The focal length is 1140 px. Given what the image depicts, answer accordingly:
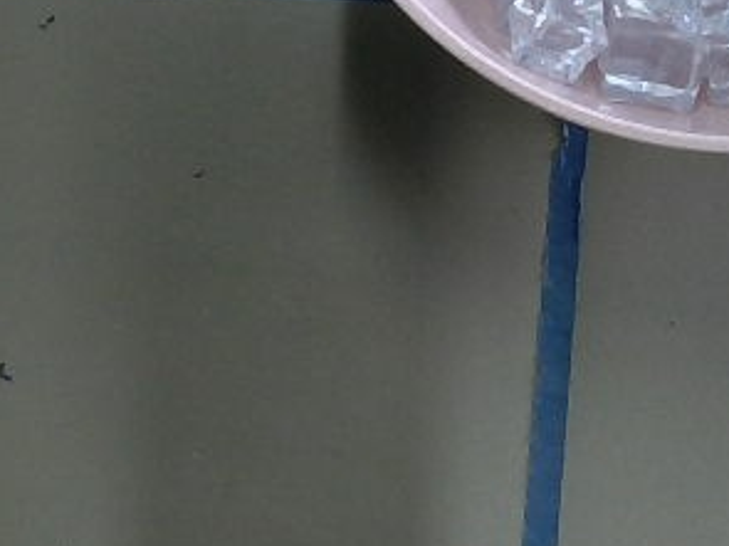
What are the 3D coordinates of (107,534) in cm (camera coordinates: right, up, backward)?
(-7.7, -7.9, -36.4)

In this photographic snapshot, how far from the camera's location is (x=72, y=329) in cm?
36.3

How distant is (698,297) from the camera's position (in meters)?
0.330

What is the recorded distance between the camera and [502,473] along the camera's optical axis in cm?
34.3

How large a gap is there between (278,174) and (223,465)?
0.090 meters

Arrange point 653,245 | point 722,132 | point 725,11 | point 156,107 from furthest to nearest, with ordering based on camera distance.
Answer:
1. point 156,107
2. point 653,245
3. point 725,11
4. point 722,132

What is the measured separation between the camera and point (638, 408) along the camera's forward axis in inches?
13.19

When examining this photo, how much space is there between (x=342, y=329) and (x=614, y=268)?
0.084m

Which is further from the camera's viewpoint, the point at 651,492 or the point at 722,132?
the point at 651,492

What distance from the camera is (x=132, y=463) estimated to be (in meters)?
0.362

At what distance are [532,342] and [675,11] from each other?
0.112m

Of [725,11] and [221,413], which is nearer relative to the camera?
[725,11]

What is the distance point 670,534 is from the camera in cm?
33.5

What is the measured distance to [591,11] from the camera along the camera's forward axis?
273 millimetres

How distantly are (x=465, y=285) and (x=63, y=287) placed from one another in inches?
4.86

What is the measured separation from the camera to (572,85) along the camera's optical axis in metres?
0.273

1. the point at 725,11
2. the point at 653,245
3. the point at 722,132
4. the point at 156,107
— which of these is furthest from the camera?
the point at 156,107

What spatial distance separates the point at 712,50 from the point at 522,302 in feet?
0.329

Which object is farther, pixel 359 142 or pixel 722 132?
pixel 359 142

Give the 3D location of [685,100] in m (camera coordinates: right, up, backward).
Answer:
(0.079, 0.042, -0.272)

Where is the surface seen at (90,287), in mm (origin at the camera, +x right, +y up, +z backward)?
(-83, -4, -361)

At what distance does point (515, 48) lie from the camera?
273mm

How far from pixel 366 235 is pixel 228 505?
92mm
